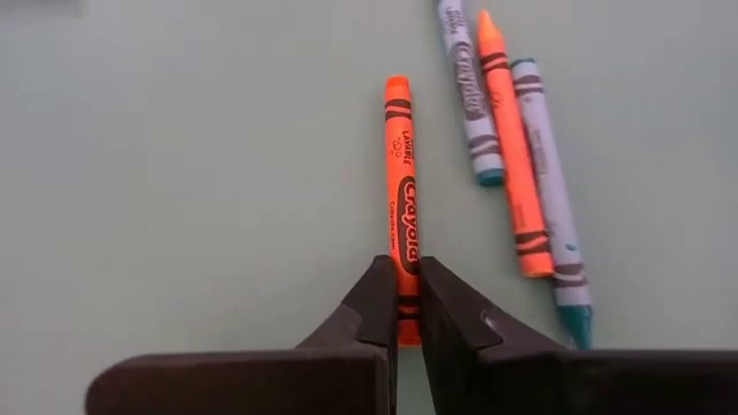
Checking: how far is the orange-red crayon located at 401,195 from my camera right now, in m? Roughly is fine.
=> Roughly 0.11 metres from the viewpoint.
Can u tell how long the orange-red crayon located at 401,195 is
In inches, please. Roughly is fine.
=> It's 3 inches long.
